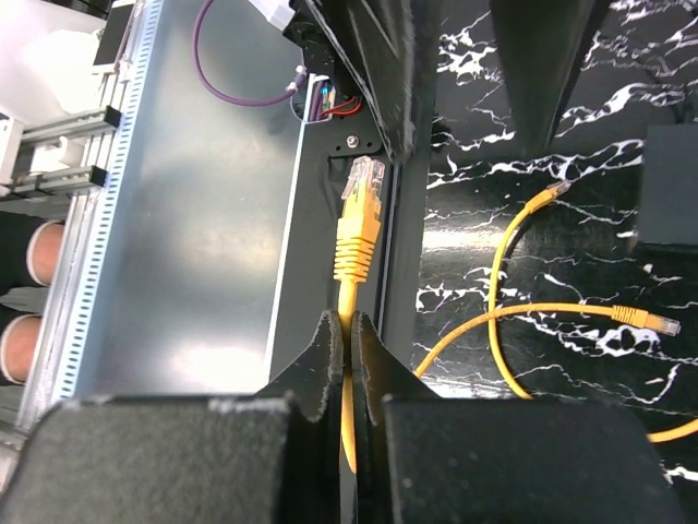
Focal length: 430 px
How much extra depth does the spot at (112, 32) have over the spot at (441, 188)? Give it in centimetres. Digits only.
34.6
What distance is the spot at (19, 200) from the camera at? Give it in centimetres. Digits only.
81.6
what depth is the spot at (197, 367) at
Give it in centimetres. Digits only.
53.2
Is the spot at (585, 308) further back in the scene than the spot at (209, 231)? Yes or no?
No.
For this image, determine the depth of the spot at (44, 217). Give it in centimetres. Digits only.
81.6
